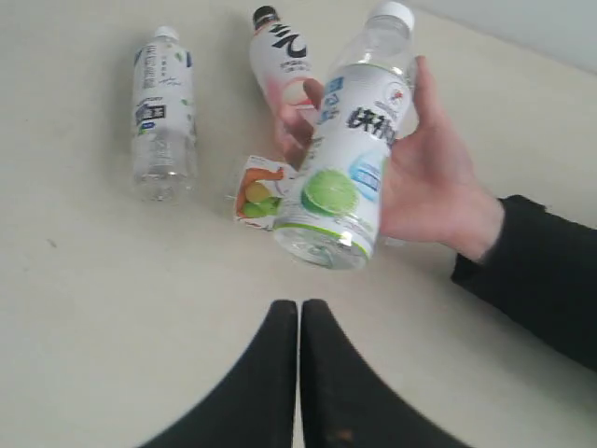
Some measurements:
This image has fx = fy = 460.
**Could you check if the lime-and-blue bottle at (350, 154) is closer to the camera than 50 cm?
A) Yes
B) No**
A) Yes

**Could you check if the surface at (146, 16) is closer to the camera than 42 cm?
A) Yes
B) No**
B) No

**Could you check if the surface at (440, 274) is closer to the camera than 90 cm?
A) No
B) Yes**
B) Yes

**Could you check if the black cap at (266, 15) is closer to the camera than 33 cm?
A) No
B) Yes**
A) No

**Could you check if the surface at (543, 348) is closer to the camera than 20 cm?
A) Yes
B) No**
B) No

